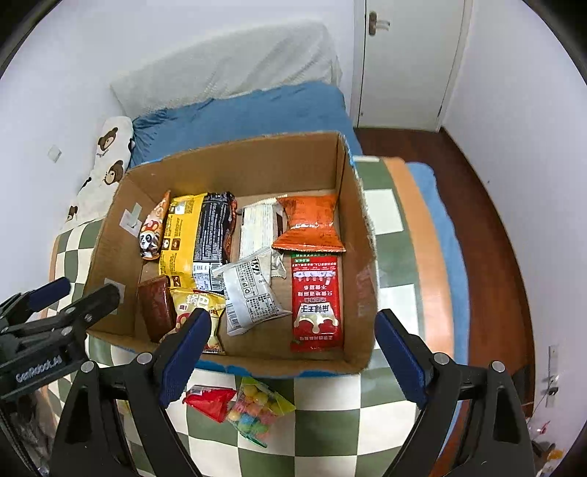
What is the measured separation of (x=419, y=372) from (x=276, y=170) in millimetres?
286

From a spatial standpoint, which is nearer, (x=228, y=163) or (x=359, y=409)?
(x=359, y=409)

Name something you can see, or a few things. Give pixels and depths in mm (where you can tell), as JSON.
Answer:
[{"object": "white pack", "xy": [251, 290], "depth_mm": 241}, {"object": "open cardboard box", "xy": [352, 235], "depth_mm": 212}, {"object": "red sachet", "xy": [317, 303], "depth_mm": 242}, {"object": "small red packet", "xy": [211, 402], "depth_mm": 222}, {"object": "white door", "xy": [407, 62]}]

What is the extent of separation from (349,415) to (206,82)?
1.710 metres

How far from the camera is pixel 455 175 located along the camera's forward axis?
4.564ft

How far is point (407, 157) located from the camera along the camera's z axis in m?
1.495

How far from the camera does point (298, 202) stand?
258mm

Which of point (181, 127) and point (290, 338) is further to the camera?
point (181, 127)

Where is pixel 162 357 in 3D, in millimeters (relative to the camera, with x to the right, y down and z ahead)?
(-49, 41, 68)

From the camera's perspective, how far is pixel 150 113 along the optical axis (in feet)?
3.819

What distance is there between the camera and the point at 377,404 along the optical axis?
0.205 meters

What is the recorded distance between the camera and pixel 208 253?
273mm

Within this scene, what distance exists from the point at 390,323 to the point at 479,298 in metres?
1.480

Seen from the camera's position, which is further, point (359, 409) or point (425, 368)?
point (359, 409)

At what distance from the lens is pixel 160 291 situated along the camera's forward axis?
10.44 inches

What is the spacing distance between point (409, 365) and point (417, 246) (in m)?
0.237

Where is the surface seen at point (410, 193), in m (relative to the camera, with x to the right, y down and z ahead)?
(0.185, -0.088, 0.303)

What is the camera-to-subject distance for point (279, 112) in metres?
1.022
